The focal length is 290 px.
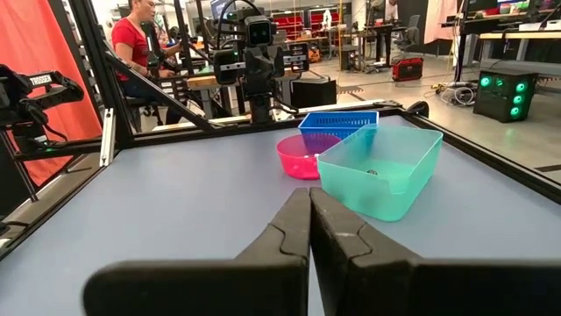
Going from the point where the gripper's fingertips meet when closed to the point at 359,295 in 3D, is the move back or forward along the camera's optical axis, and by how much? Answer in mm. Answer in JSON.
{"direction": "back", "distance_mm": 54}

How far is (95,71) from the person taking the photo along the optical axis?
26.23 inches

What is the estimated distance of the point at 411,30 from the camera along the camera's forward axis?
4.899m

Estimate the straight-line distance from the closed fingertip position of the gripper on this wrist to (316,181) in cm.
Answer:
36.7

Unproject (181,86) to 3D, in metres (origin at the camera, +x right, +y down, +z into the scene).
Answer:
(-0.718, -0.524, 2.086)

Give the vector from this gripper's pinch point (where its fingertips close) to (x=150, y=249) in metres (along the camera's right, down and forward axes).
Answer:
(-0.172, 0.096, 0.245)

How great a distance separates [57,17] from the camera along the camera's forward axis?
9.555ft

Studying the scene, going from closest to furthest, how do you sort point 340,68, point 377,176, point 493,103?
1. point 377,176
2. point 493,103
3. point 340,68

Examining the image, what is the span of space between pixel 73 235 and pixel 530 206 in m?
0.614

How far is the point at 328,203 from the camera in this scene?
0.090 m

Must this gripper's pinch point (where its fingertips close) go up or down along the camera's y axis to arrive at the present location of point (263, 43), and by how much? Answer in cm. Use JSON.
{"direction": "up", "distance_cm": 24.2}

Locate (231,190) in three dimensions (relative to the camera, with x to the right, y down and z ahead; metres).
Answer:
(-0.080, 0.053, 0.474)

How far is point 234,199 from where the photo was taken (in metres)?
0.445

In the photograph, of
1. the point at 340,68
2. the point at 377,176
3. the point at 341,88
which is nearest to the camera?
the point at 377,176

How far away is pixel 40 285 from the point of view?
0.318 metres

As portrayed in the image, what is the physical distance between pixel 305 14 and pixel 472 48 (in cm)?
259.4

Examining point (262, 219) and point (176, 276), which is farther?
point (262, 219)

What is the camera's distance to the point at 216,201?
44.6cm

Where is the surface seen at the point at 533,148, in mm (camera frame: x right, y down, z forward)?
(2111, -78, 2354)

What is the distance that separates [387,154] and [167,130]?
0.584 m

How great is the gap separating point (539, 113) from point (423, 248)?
3889mm

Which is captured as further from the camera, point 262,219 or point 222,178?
point 222,178

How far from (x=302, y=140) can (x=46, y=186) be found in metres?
3.023

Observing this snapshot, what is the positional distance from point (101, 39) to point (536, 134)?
3.388 m

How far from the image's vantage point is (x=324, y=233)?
0.256ft

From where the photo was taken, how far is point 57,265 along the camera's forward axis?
1.137ft

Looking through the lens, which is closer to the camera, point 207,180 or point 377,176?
point 377,176
